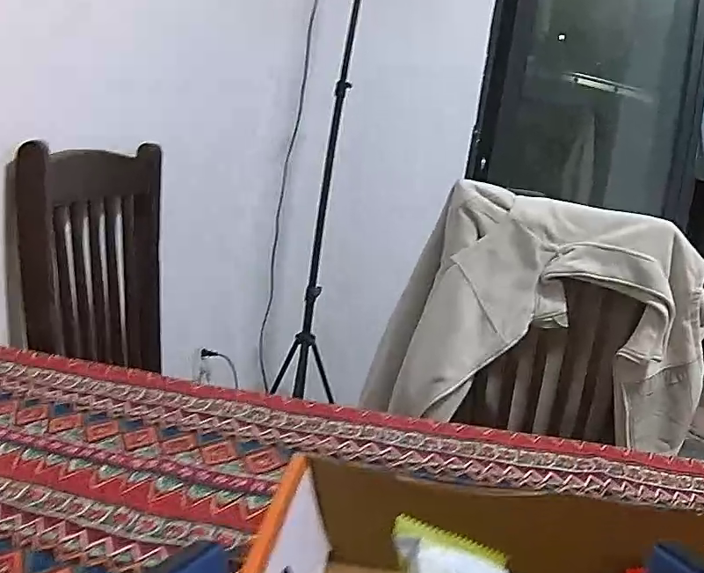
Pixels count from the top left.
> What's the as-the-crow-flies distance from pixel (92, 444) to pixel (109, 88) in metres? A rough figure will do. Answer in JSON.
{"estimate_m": 0.6}
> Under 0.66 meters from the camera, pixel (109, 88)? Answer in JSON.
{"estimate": false}
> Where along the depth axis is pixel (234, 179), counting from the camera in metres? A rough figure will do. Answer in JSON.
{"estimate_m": 1.5}
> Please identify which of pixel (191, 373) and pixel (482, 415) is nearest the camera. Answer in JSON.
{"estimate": "pixel (482, 415)"}
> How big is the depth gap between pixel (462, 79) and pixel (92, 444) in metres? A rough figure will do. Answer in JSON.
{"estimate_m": 1.3}
